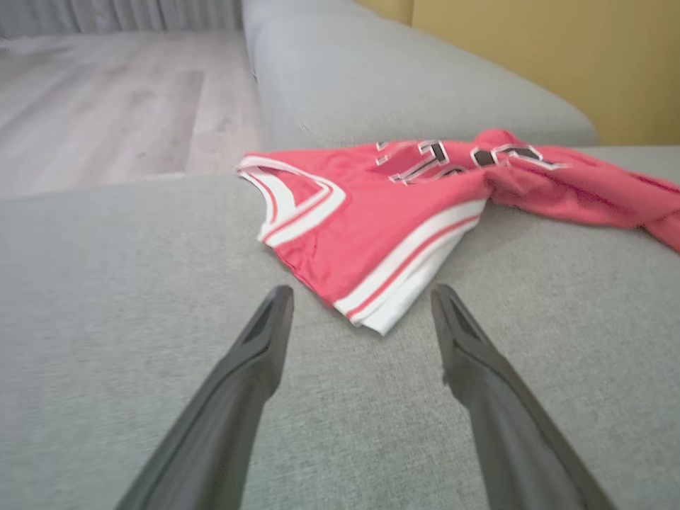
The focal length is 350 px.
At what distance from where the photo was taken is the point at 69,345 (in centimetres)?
18.0

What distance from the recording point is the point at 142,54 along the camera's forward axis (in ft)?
7.252

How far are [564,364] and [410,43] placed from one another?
36.69 inches

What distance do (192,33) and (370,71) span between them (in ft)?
9.040

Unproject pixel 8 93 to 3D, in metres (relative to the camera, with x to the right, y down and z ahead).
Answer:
(-1.540, -0.750, 1.643)

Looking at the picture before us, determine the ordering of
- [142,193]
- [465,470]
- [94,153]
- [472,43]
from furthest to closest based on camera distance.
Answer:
1. [94,153]
2. [472,43]
3. [142,193]
4. [465,470]

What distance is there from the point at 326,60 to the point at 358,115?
10.91 inches

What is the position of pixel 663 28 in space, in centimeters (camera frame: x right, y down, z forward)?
(51.7, -36.6, 50.7)

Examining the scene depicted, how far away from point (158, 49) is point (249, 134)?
1614 mm

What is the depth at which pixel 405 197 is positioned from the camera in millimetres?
226

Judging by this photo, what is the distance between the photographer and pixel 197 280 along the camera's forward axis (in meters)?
0.213

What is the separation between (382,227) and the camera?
208 millimetres

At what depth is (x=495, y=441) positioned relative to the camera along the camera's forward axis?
2.43 inches

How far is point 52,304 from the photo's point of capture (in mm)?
203

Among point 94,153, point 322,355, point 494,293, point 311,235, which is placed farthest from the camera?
point 94,153

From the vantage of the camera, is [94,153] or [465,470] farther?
[94,153]

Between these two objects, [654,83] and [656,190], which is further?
[654,83]

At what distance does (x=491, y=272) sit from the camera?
212 millimetres

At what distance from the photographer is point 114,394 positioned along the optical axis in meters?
0.158

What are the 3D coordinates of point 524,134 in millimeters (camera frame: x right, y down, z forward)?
(296, -195, 540)

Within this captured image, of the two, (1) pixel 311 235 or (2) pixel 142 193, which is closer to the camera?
(1) pixel 311 235

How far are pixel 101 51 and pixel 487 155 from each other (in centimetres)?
285.1

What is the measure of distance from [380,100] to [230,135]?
2.958ft
